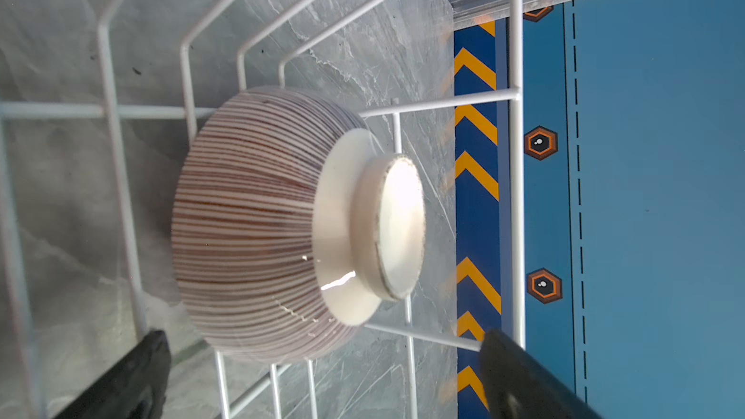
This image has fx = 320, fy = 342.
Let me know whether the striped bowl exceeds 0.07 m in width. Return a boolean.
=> True
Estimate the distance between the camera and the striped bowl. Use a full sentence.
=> The distance from the camera to the striped bowl is 0.098 m.
